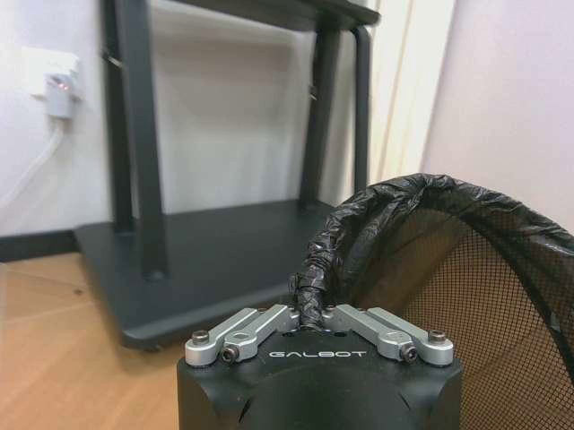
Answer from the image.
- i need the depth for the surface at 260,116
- Roughly 39.2 in
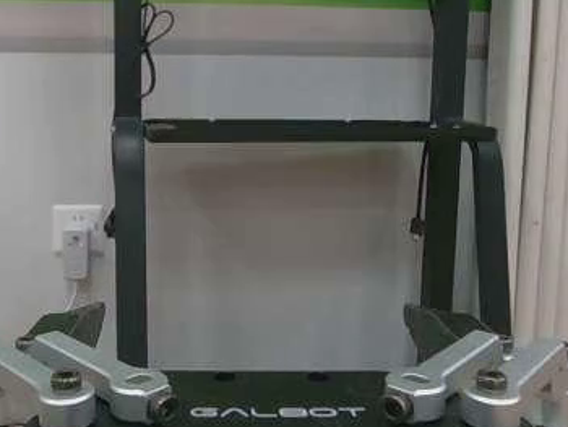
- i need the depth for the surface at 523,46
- Roughly 41.0 in
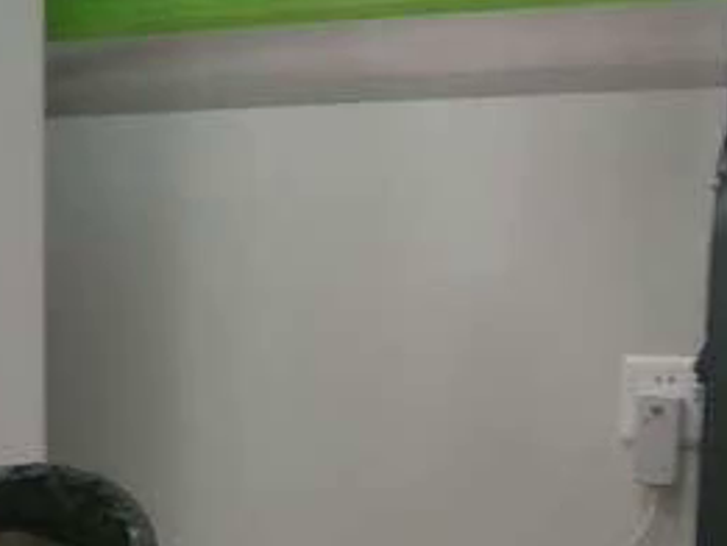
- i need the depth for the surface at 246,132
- Roughly 48.5 in
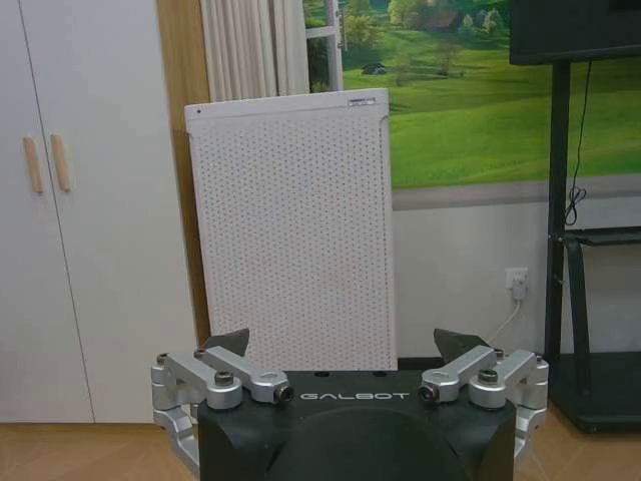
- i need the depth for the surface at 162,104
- Roughly 43.5 in
